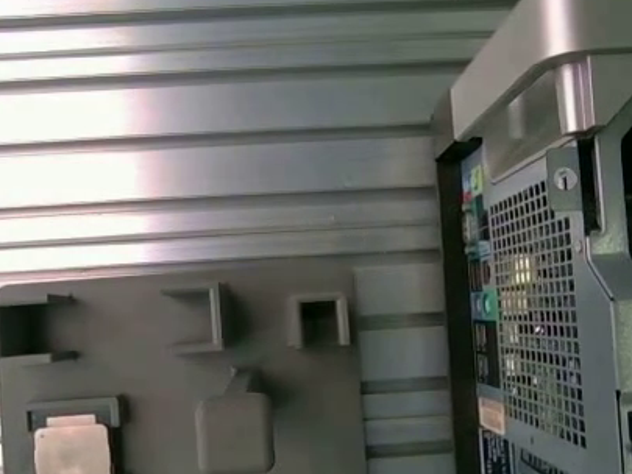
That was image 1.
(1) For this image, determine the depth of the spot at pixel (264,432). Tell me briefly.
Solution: Roughly 0.230 m.
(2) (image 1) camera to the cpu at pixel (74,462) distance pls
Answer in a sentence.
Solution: Its depth is about 0.339 m.
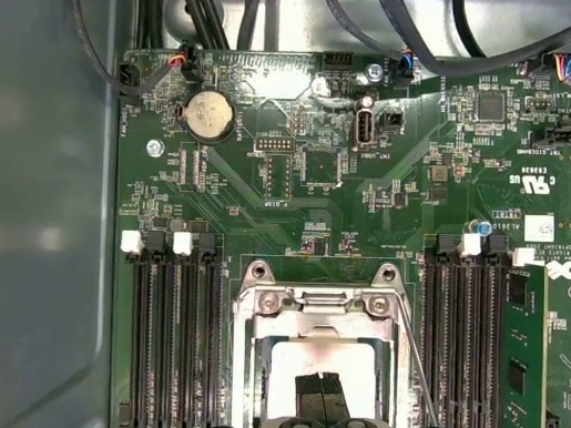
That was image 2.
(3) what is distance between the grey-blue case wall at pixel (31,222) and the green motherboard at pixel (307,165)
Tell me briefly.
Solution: approx 0.106 m
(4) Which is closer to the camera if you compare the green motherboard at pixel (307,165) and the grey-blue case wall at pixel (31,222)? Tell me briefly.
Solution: Should be the grey-blue case wall.
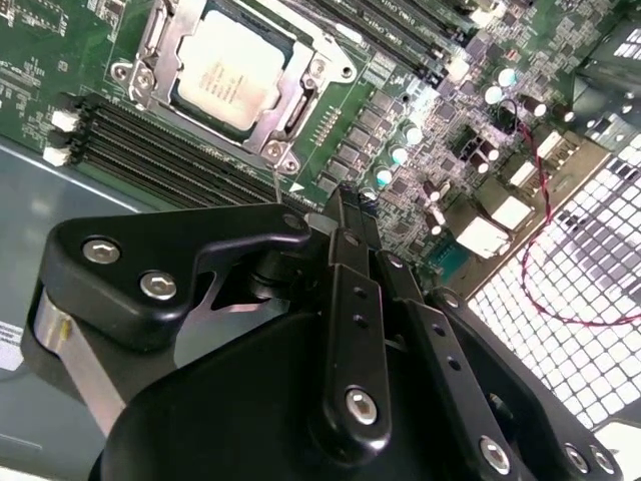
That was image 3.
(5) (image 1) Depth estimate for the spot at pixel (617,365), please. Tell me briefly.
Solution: Maybe 0.219 m.
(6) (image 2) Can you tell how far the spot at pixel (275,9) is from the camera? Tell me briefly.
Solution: Somewhere near 0.207 m.
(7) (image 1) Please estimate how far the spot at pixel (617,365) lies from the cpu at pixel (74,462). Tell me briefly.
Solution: roughly 0.286 m
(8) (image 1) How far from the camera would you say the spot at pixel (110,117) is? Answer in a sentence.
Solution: It's 0.388 m away.
